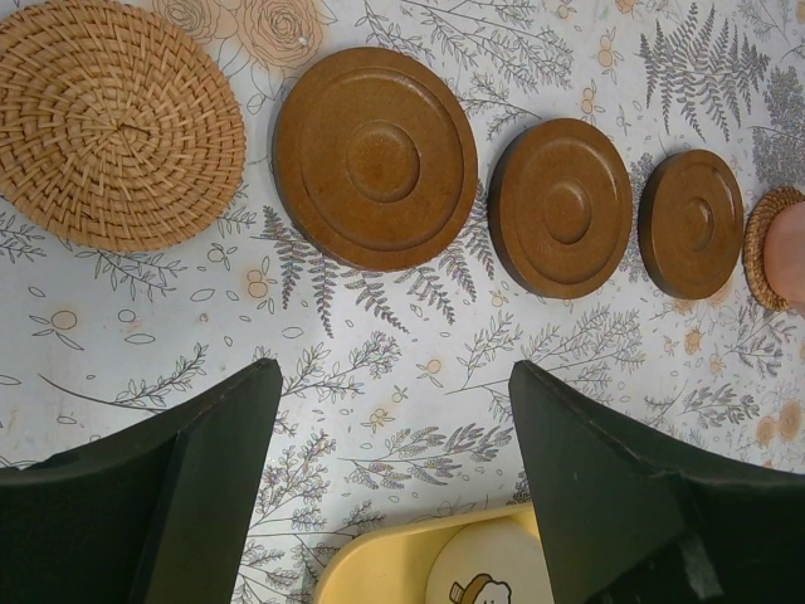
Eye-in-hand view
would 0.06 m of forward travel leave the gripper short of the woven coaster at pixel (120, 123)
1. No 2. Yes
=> 2
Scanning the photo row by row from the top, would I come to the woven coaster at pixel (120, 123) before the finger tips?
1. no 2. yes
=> 2
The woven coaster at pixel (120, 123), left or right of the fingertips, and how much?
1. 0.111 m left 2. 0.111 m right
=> 1
